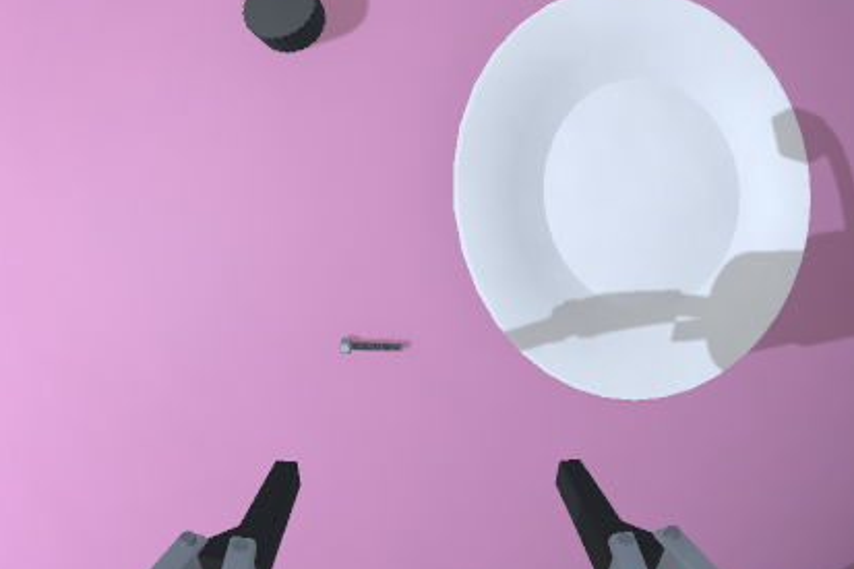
Which of these is nearer to the robot's fingertips: the bolt located at x=367, y=346 or the plate located at x=631, y=191?
bolt

Which of these is nearer to the robot's fingertips: the spot at pixel x=677, y=106 or the spot at pixel x=273, y=433?
spot at pixel x=273, y=433

What left-right and up-down translation of the end effector aligns it with the cap located at x=284, y=13, leaving depth alone? (Unit: mm) A rough figure will do. Number only. Positive means right and down.
[-67, -183]

How far should I advance the hand so its fingertips are level with the cap located at x=284, y=13? (Unit: mm) A rough figure will do. Number only.
89

